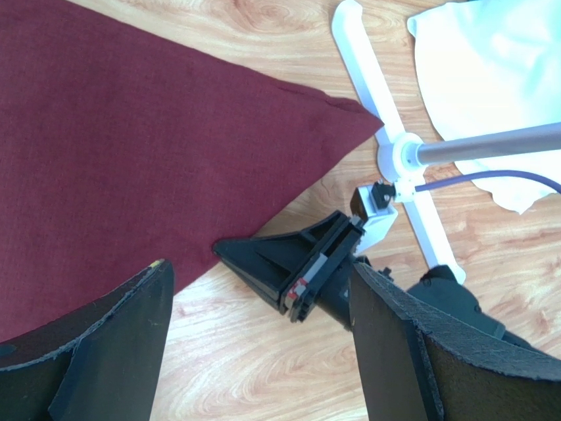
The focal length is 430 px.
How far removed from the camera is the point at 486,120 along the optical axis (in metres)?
0.612

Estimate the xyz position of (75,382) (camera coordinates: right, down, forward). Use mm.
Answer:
(-35, 29, 70)

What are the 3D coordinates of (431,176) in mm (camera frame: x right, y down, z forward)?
(198, -44, 569)

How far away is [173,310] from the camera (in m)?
0.383

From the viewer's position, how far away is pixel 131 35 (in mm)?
365

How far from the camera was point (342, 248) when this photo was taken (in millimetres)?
370

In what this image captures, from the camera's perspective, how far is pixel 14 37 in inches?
12.54

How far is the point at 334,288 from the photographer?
1.206ft

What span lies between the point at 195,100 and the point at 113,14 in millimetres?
97

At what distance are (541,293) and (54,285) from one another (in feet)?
2.369

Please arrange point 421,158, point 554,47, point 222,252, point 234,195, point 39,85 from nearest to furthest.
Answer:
point 39,85 → point 222,252 → point 234,195 → point 421,158 → point 554,47

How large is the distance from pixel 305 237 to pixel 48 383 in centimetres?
33.0

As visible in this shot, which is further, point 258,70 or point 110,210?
point 258,70

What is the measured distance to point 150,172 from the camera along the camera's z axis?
373 mm

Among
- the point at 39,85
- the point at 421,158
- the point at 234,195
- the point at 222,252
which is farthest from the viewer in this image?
the point at 421,158

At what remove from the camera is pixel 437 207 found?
0.574m

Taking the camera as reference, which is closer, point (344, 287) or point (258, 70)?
point (344, 287)

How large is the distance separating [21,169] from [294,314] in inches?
9.84

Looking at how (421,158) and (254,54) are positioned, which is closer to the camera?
(254,54)

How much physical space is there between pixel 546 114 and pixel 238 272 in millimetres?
506

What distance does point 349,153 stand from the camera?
495 millimetres

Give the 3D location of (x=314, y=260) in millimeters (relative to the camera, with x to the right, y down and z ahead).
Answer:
(28, 43, 365)

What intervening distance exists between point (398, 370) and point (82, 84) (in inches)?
13.48
